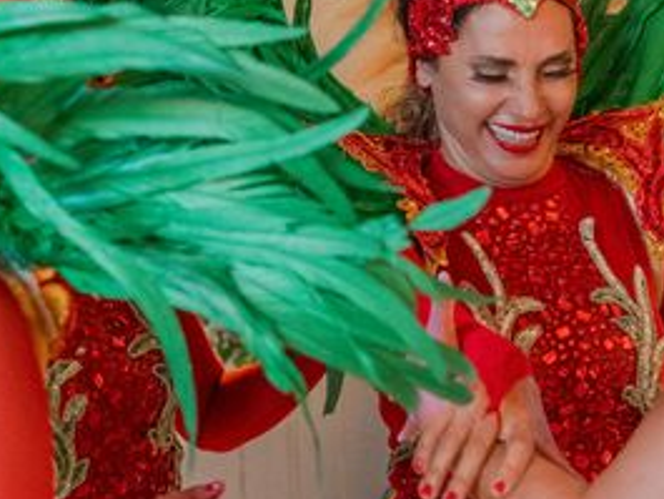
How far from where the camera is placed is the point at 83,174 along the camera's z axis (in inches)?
57.5

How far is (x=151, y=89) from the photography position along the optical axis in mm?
1476

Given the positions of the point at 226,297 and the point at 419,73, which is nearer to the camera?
the point at 226,297

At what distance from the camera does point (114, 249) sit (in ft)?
4.69

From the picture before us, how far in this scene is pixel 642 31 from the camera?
9.34 feet

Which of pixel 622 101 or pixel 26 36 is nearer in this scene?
pixel 26 36

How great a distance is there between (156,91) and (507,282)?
1.10 meters

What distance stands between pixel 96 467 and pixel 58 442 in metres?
0.05

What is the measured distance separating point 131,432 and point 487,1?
684mm

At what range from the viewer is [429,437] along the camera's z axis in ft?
6.45

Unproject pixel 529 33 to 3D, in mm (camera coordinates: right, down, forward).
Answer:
(234, -255, 2577)

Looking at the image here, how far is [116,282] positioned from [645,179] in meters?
1.29

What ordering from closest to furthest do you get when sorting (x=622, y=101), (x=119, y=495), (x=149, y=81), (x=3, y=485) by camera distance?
1. (x=3, y=485)
2. (x=149, y=81)
3. (x=119, y=495)
4. (x=622, y=101)

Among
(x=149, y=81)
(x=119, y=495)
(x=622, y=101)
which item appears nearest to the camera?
(x=149, y=81)

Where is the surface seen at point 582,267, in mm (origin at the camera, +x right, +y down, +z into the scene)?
(293, 21, 2549)

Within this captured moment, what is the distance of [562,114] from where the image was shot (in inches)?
102

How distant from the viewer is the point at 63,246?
1.47 meters

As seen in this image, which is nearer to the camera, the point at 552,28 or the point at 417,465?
the point at 417,465

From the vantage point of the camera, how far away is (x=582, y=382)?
8.13 feet

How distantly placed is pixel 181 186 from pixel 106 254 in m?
0.07

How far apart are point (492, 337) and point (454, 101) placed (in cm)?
66

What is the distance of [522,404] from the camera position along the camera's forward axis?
2.00 m

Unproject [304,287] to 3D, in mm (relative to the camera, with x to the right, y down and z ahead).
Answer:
(-18, 25, 1446)
